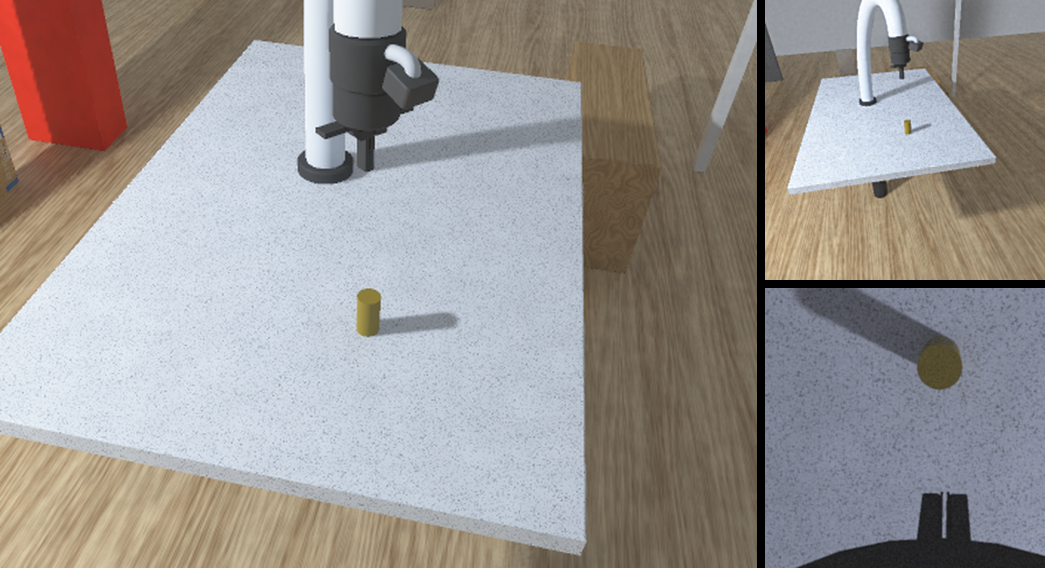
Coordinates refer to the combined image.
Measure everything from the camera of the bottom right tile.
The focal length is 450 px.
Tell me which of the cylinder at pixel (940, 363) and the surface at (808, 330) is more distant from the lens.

The surface at (808, 330).

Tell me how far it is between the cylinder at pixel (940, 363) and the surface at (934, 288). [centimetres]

Around 7 centimetres, point to point.

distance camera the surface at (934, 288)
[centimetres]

32 centimetres, roughly.

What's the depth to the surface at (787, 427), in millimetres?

Maybe 357 millimetres.

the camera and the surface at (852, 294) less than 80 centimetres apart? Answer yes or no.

Yes

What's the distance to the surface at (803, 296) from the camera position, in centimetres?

Close to 33 centimetres.

